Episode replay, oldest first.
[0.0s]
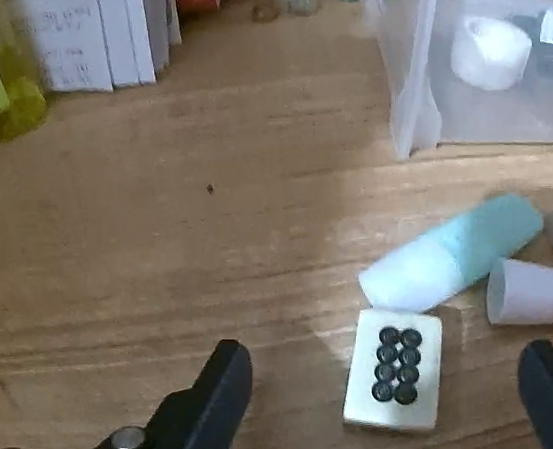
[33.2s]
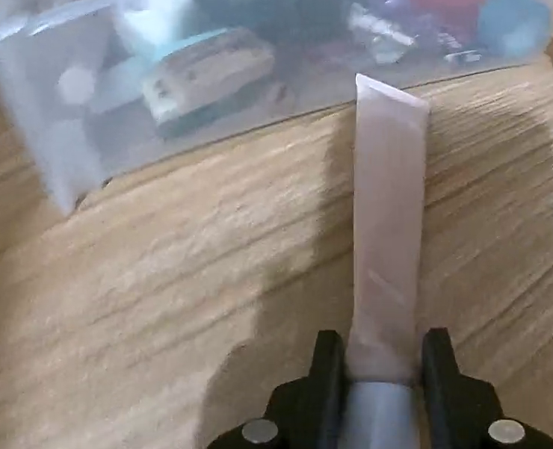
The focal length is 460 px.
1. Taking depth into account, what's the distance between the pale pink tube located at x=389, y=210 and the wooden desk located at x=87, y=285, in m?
0.107 meters.
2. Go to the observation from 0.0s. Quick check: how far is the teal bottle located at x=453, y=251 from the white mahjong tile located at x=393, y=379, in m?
0.050 meters.
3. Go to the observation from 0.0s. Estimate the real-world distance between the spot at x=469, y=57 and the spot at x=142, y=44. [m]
0.162 meters.
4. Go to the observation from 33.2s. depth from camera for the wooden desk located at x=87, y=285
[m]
0.147 meters.
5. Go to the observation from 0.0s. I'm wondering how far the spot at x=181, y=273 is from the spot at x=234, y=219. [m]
0.030 meters.
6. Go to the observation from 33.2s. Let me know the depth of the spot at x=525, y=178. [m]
0.168 meters.
